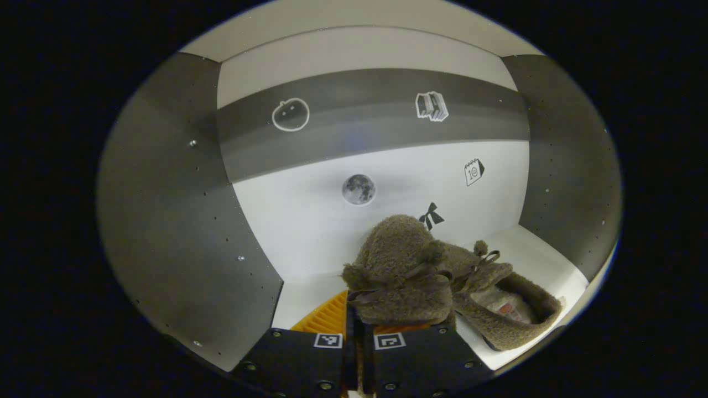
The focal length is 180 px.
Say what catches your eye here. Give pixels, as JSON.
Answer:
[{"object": "cabinet shelf", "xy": [531, 257]}, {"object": "fuzzy brown shoe", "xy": [401, 276]}, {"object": "shoe cabinet", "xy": [182, 232]}]

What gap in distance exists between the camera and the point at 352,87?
168 mm

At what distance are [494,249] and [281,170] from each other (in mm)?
382

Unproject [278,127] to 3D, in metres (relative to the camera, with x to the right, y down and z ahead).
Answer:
(-0.092, -0.100, 0.180)

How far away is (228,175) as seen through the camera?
19.1cm

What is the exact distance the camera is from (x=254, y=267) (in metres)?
0.20

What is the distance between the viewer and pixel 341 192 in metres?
0.22

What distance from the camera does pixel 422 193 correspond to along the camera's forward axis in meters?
0.23

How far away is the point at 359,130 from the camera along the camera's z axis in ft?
0.62

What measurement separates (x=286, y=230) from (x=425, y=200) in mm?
200

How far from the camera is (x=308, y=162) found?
200mm

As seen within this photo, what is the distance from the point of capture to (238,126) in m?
0.17

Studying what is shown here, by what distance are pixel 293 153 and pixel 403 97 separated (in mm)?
157

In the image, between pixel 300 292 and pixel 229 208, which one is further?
pixel 300 292

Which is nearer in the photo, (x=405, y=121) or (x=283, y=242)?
(x=405, y=121)

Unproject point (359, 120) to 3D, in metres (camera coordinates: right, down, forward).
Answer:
(0.005, -0.107, 0.185)

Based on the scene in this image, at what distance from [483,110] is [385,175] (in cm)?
20.4

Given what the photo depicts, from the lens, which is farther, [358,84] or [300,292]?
[300,292]
